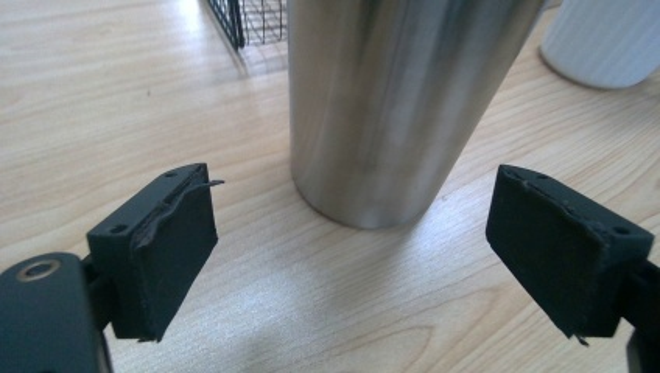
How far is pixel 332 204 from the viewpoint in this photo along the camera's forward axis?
0.166 metres

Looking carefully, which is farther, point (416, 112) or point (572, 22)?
point (572, 22)

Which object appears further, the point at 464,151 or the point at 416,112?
the point at 464,151

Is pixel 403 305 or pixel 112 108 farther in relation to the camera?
pixel 112 108

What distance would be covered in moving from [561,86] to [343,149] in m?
0.229

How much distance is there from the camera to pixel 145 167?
0.193 metres

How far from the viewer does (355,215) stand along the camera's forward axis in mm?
167

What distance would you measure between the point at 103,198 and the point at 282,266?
0.343 ft

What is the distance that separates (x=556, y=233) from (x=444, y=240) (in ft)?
0.350

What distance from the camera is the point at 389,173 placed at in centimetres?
13.9

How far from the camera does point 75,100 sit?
220 millimetres

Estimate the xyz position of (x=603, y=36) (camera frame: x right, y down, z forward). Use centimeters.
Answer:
(19.2, -10.6, 23.6)

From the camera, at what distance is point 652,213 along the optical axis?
0.643ft

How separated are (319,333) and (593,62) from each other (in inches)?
10.77

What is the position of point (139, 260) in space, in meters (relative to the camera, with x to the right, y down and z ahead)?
(-0.036, 0.014, 0.064)

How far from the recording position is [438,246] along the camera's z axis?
17.5cm

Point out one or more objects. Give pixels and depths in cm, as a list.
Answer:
- brushed steel cylinder (397,100): 10.9 cm

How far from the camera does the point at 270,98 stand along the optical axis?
0.764 feet
